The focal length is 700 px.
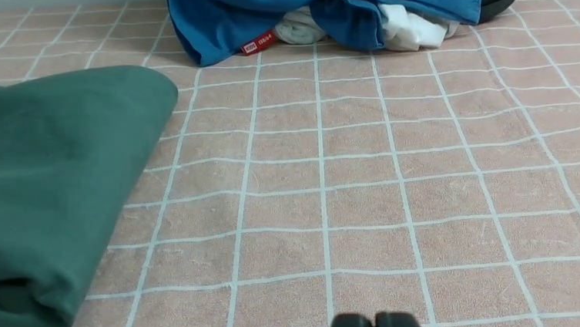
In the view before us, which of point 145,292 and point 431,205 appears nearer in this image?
point 145,292

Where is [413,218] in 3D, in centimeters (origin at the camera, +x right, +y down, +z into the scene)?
(6.9, 3.1, 38.7)

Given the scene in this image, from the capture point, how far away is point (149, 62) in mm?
603

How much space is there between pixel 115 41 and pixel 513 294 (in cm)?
45.5

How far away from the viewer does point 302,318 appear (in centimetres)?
32.8

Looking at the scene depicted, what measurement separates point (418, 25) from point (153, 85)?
8.93 inches

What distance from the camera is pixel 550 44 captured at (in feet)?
1.907

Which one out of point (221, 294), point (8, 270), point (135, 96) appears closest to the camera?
point (8, 270)

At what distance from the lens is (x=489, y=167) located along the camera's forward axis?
42.6 centimetres

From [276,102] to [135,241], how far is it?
174 mm

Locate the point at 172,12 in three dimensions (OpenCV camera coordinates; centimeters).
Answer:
(-9.7, -12.4, 59.4)

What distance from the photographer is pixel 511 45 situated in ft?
1.913

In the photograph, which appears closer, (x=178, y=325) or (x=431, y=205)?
(x=178, y=325)

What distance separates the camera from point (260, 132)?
0.486 m

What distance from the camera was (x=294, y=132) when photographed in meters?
0.483

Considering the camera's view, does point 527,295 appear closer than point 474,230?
Yes

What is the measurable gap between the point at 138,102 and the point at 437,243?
0.686 feet

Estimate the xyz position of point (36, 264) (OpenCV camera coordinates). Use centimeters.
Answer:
(-10.9, 4.4, 31.3)

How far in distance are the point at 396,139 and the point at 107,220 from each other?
0.639 feet

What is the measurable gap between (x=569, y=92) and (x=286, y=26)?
242 mm

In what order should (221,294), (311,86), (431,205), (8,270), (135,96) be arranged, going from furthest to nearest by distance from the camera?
(311,86)
(135,96)
(431,205)
(221,294)
(8,270)

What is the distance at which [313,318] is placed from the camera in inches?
12.85

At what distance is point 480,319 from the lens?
316 mm
